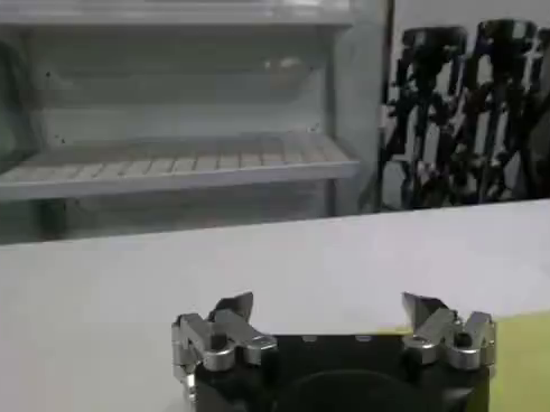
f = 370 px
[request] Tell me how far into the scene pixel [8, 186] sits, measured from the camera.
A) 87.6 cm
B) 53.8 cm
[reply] A
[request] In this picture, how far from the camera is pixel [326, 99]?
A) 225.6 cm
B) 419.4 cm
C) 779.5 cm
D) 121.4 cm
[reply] D
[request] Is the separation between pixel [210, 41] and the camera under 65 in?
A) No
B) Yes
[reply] B
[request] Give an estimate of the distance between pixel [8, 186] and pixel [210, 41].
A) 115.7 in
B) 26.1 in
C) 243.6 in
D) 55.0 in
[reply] B
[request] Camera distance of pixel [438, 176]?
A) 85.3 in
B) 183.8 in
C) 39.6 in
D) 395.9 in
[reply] C
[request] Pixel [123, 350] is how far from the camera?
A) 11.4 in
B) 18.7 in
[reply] A
